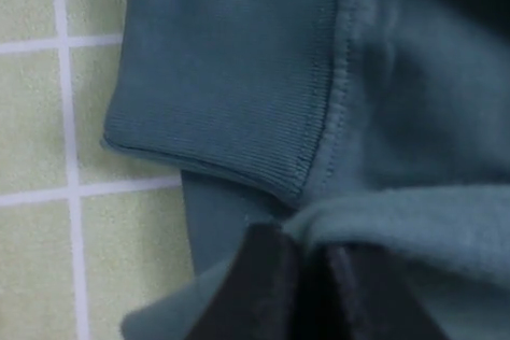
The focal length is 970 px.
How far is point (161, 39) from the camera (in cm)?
25.7
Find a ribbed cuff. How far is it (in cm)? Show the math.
Position in the image: (224, 80)
Edge pixels: (129, 3), (333, 23)
Size in the image = sqrt((333 - 129)**2 + (23 - 3)**2) = 205 px
Actual size ~ 5.5 cm
Distance from the camera = focal length * actual size / size in the image = 970 * 5.5 / 205 = 26.0 cm
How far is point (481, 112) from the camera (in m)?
0.25
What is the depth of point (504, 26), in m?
0.25
